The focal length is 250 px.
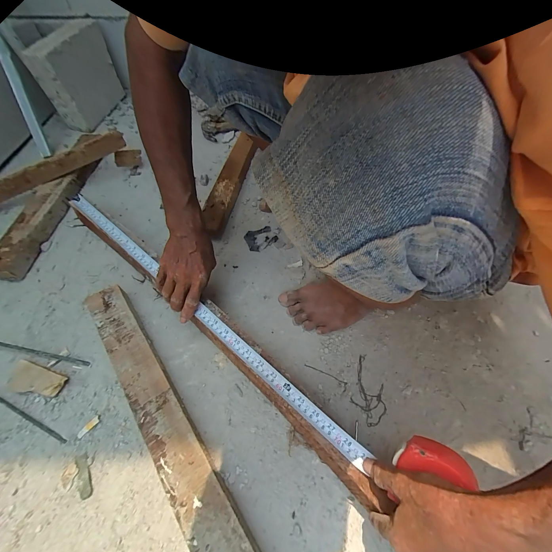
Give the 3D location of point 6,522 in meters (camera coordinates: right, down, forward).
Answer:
(-0.367, 0.336, 0.347)

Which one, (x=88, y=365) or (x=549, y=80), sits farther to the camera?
(x=88, y=365)

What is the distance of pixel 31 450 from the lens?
38.9cm

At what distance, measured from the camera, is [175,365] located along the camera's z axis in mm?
448

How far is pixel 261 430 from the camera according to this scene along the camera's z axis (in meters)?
0.39

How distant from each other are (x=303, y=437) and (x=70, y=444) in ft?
1.16

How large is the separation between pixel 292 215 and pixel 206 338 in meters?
0.38

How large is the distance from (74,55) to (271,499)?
4.165 feet

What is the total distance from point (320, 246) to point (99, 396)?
468mm

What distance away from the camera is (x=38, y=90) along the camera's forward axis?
2.672ft

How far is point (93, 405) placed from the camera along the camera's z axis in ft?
1.36

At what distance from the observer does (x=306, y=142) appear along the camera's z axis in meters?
0.14

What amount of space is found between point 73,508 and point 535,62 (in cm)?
60.9

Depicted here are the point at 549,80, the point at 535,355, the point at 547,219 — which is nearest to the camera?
the point at 549,80

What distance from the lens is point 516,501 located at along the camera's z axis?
197mm

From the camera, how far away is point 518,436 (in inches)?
15.43

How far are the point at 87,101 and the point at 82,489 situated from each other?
1046mm

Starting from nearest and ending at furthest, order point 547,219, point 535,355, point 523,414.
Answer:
point 547,219, point 523,414, point 535,355

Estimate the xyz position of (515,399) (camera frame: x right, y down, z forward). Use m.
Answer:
(0.395, 0.203, 0.420)

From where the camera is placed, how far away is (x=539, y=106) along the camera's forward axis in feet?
0.34

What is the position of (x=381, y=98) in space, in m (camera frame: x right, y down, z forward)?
(0.047, -0.079, 0.114)

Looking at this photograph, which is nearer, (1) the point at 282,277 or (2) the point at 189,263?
(2) the point at 189,263

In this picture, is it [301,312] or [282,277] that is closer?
[301,312]
